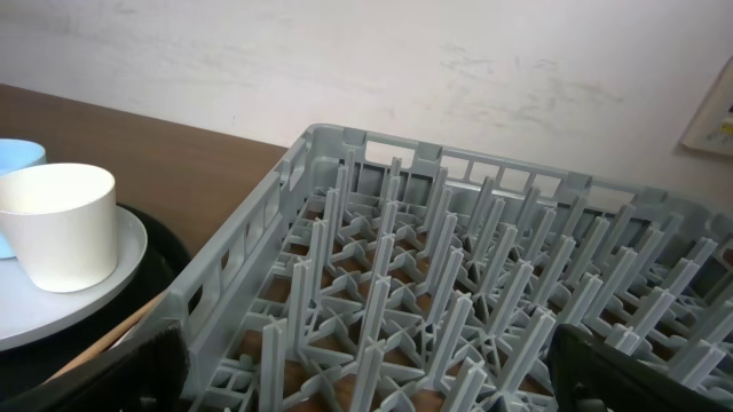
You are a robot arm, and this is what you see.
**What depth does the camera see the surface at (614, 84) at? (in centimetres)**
50.5 centimetres

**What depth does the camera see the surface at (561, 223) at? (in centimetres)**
46.9 centimetres

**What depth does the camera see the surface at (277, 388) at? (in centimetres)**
21.2 centimetres

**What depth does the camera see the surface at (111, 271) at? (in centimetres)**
31.1 centimetres

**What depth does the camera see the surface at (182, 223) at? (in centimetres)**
41.3 centimetres

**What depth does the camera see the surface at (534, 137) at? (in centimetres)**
55.7 centimetres

